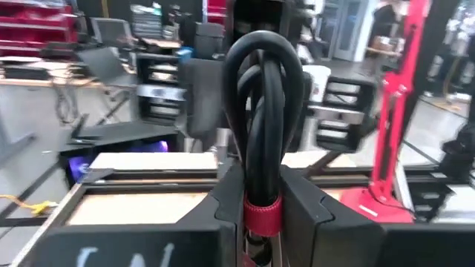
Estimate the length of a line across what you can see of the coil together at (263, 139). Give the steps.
Physical size ≈ 6.2 cm
Edge pixels: (263, 30), (263, 206)
Size in pixels = 206 − 30 = 176 px
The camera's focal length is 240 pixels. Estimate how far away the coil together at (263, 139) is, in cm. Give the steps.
Distance = focal length × physical size ÷ size in pixels = 240 × 6.2 ÷ 176 = 8.5 cm
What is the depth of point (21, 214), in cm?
156.6
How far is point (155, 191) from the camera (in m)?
0.572
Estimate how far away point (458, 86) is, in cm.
409.1
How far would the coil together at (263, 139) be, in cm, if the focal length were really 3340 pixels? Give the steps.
Distance = focal length × physical size ÷ size in pixels = 3340 × 6.2 ÷ 176 = 117.7 cm
